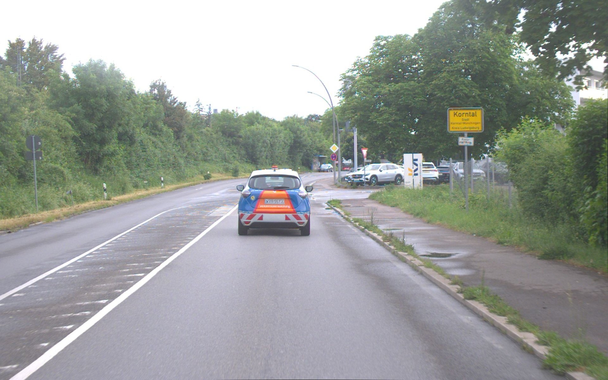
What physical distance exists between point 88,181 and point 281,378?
54320 millimetres

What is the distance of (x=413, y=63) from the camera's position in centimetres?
5601

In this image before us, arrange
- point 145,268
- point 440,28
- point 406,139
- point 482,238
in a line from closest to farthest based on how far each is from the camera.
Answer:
point 145,268 < point 482,238 < point 440,28 < point 406,139

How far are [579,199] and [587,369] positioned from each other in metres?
14.5

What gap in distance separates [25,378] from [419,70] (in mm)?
49673

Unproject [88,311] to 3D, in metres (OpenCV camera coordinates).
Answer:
(-2.32, 1.35, 11.77)

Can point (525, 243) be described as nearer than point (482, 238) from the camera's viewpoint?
Yes

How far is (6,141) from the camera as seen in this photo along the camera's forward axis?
50276mm

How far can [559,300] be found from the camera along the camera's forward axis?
40.2 feet

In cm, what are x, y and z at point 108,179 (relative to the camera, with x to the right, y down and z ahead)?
(-1194, -44, 6706)

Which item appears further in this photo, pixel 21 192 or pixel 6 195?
pixel 21 192

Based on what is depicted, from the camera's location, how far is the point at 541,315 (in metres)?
11.2

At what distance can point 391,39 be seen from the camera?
2342 inches

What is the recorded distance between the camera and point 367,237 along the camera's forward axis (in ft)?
82.6

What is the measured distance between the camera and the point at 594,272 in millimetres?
15034

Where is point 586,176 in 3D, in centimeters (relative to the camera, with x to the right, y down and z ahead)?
(539, -18, 2056)

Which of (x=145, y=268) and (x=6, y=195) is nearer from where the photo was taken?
(x=145, y=268)

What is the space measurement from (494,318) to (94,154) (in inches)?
2358

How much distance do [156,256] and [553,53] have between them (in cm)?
848

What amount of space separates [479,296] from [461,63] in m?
47.1

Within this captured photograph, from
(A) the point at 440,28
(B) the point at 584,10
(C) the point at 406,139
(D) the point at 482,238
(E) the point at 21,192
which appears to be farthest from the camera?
(C) the point at 406,139

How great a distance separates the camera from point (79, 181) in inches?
2247

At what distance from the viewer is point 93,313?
1177cm
